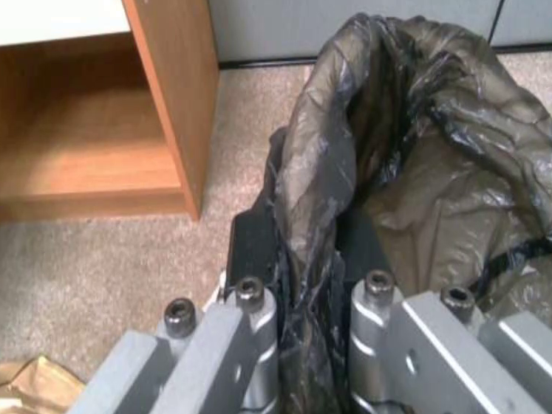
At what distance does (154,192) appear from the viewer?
0.594 meters

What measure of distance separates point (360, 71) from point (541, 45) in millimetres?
824

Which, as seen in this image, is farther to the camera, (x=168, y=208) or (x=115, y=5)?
(x=168, y=208)

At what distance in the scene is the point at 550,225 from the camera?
0.170 meters

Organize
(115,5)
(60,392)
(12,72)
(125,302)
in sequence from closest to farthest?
(115,5), (60,392), (125,302), (12,72)

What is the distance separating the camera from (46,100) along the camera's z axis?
709mm

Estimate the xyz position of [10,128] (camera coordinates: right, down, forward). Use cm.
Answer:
(-51.4, -11.5, 67.2)

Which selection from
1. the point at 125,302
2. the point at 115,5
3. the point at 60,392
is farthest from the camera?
the point at 125,302

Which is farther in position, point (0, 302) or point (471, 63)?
point (0, 302)

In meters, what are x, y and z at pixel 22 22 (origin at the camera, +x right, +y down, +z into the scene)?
(-0.293, -0.160, 0.399)

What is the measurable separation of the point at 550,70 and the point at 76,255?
3.070ft

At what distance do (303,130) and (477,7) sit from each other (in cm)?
74.8

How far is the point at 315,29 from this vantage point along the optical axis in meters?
0.751

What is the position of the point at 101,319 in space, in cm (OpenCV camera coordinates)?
(-27.1, 13.2, 55.4)

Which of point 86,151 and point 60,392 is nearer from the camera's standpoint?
point 60,392

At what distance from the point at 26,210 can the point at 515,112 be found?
72.1 centimetres

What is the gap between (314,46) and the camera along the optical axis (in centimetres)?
77.9

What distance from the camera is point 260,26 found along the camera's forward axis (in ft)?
2.465

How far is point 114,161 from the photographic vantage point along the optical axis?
2.021ft

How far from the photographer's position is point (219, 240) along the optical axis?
1.995 ft

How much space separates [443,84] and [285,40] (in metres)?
0.629

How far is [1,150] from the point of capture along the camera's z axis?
0.647m

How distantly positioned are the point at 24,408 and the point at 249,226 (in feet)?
1.625
